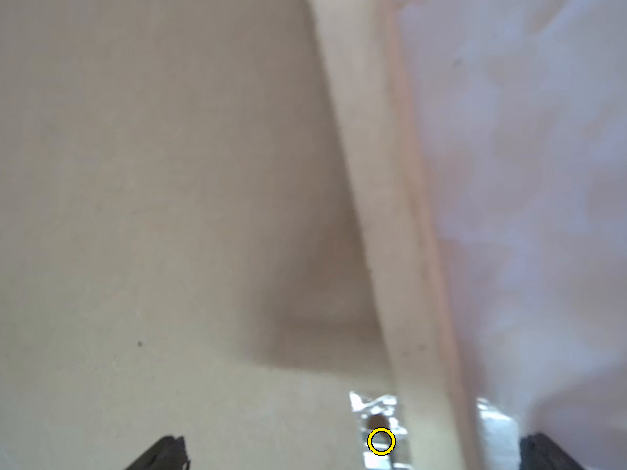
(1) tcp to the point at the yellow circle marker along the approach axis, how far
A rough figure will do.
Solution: about 2 cm
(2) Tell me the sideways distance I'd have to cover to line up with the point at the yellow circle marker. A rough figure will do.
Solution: right by 1 cm
